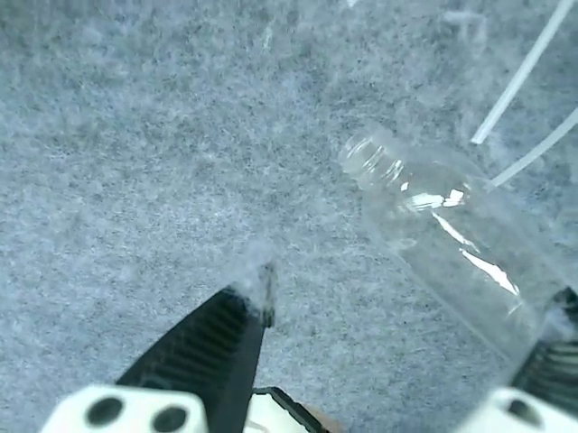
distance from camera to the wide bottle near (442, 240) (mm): 164
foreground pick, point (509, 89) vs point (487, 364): point (509, 89)
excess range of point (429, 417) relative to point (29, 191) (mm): 52
